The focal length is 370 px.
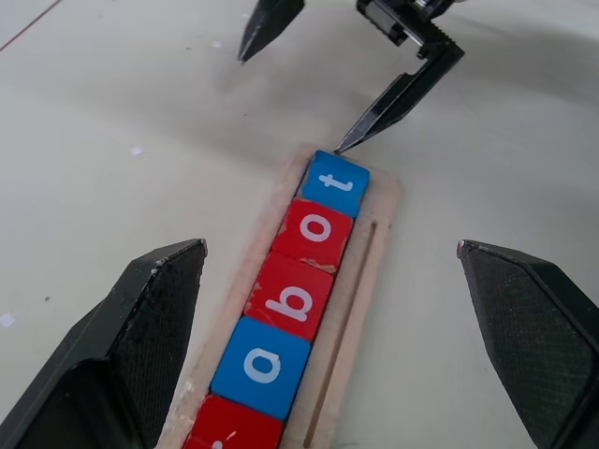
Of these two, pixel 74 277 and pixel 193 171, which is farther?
pixel 193 171

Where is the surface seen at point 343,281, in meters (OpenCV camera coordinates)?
(0.021, 0.026, 0.175)

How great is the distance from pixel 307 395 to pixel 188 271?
3.54 inches

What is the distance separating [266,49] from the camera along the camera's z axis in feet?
0.768

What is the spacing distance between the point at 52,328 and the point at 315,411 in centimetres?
11.1

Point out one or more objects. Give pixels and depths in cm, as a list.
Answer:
- wooden tray (367, 280): 17.8 cm
- red tile (233, 432): 13.7 cm
- blue tile (259, 367): 14.8 cm

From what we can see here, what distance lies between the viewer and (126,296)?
6.8 centimetres

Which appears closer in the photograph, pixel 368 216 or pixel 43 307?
pixel 43 307

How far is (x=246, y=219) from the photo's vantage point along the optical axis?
0.182 metres

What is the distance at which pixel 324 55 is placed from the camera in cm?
24.0

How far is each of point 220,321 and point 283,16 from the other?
0.166m

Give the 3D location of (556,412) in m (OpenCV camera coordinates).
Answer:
(0.045, 0.033, 0.064)

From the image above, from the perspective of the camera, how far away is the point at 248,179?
19.2 cm

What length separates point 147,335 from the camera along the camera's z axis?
0.068 m

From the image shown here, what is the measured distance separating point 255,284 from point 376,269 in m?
0.060

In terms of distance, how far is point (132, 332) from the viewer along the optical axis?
2.49 inches

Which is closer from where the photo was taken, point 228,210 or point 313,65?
point 228,210

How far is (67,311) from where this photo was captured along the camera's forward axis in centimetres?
15.0
